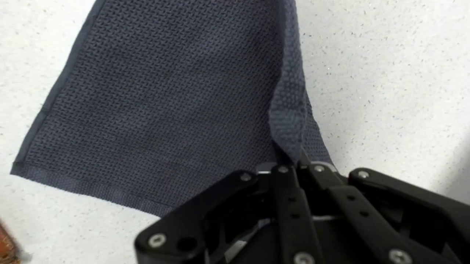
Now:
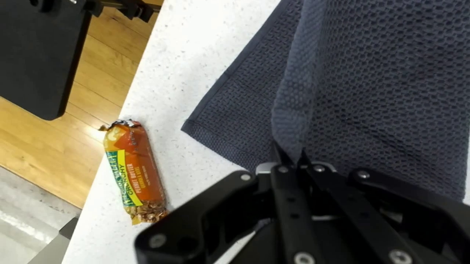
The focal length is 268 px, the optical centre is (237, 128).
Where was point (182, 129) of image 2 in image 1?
[11, 172]
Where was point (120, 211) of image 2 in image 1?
out of view
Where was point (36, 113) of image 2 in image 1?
out of view
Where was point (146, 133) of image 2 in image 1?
out of view
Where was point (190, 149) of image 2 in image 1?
[29, 191]
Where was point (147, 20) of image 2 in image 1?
out of view
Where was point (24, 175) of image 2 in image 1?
out of view
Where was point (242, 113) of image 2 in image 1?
[71, 145]
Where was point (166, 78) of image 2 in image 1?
out of view
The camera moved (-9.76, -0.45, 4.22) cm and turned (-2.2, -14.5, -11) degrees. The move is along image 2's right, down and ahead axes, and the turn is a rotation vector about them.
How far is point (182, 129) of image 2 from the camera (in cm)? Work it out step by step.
Same point in image 1: (11, 172)
Lens distortion: small
Corrected for the turn = (11, 172) rotated by (2.2, 14.5, 11) degrees = (106, 124)
Disparity in x = 106 − 182 = -76 px
Pixels from centre = 106 − 237 = -131 px
Depth = (focal length × move right − pixels from centre × move ahead) / disparity = (268 × (-9.76) − (-131) × 4.22) / (-76) = (-2615.68 − (-552.82)) / (-76) = -2062.86 / (-76) = 27.1 cm
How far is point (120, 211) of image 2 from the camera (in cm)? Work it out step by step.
Same point in image 1: out of view, so can't triangulate
Depth by eye ≈ 33.4 cm
